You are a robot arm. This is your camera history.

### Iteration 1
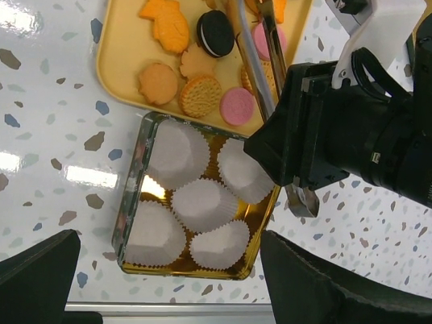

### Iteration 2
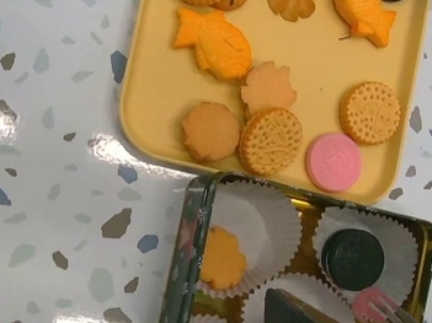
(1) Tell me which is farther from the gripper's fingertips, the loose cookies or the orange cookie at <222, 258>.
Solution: The loose cookies
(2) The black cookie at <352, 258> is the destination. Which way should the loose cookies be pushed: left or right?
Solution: Right
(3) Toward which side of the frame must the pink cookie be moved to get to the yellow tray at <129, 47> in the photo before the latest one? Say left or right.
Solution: Left
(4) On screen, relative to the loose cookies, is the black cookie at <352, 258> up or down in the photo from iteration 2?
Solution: Down
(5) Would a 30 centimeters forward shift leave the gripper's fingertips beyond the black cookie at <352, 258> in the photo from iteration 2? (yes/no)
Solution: Yes
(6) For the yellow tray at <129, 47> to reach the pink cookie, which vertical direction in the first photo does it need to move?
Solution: Down
